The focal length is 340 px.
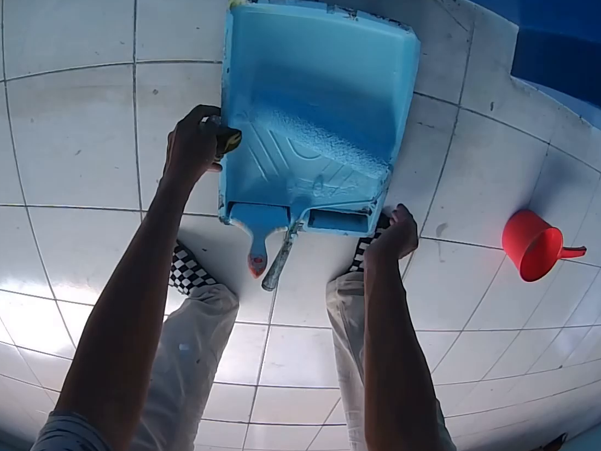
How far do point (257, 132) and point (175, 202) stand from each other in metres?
0.238

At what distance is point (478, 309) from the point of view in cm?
89.2

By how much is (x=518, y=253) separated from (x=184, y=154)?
0.843 metres

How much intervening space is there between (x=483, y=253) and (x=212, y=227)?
67.0 centimetres

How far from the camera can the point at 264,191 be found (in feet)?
1.968

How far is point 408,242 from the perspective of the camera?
527 millimetres

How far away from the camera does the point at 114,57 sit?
0.473 meters

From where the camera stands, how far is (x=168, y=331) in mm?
552

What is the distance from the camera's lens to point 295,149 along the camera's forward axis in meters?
0.565

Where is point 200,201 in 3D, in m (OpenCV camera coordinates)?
(-0.203, -0.052, 0.670)

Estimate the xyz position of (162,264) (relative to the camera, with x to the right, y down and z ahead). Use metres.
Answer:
(-0.144, 0.040, 0.329)

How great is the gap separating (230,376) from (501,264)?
876 millimetres

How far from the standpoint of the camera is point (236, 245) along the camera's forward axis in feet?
2.437

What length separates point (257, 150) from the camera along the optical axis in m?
0.566

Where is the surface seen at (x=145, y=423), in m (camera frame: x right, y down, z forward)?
(-0.208, 0.277, 0.373)

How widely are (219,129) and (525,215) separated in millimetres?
767

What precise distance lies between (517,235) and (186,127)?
81.3 cm

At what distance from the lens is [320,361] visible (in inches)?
35.99
